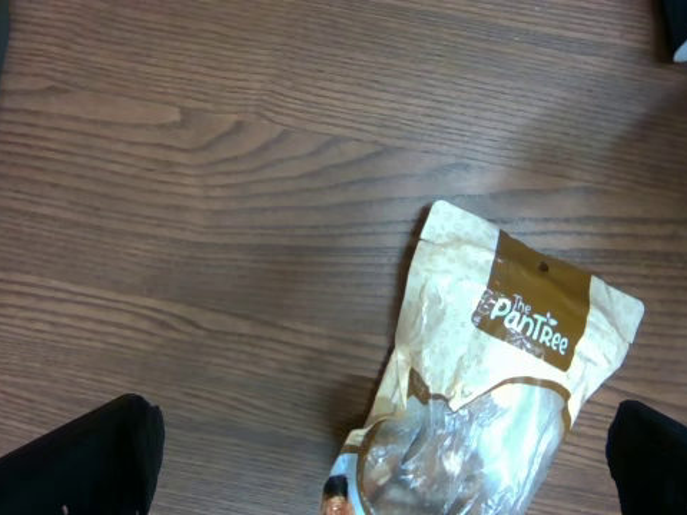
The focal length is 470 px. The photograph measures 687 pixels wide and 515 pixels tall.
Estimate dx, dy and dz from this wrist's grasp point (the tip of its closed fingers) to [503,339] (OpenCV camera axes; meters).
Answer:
(0.084, 0.012, 0.160)

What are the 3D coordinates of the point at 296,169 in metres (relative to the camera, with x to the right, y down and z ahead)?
(-0.029, -0.056, 0.300)

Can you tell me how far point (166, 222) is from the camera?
306mm

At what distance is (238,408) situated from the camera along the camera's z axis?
303 mm

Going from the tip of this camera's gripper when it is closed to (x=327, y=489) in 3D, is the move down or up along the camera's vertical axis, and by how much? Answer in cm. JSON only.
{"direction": "down", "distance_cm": 9.5}

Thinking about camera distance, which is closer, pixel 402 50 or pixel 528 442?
pixel 528 442

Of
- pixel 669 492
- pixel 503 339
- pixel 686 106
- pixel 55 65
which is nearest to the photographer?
pixel 669 492

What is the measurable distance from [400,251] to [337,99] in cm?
10.5

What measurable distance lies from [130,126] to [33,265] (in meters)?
0.110

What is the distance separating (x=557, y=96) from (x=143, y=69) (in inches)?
10.48

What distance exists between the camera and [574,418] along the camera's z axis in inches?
10.73

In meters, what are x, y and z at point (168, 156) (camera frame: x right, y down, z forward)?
(-0.112, -0.065, 0.306)

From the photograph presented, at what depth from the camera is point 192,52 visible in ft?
1.001

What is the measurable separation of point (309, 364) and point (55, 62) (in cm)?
25.5

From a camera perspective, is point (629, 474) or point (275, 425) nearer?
point (629, 474)

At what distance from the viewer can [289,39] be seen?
300mm

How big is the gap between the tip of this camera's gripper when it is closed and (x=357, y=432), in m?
0.187

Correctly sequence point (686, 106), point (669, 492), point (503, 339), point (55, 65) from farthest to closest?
point (55, 65)
point (686, 106)
point (503, 339)
point (669, 492)

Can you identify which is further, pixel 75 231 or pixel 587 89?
pixel 75 231

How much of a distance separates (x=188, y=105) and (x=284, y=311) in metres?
0.146

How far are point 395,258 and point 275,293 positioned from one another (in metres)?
0.080

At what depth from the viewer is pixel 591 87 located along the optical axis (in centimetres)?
28.6

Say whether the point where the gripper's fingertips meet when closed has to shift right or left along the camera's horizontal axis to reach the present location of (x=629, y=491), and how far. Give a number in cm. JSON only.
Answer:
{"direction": "right", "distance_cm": 4.9}

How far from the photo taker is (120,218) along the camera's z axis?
309 mm

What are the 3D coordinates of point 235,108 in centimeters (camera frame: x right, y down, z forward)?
(-6.9, -9.6, 30.3)

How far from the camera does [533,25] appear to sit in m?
0.289

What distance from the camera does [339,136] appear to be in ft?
0.977
